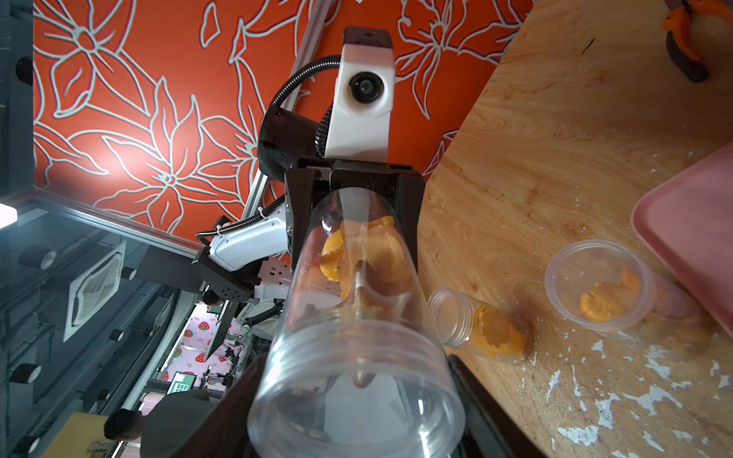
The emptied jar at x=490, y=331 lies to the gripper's right.
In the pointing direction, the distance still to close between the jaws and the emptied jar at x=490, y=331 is 16.7 cm.
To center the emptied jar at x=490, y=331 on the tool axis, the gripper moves 16.0 cm to the right and 16.5 cm down.
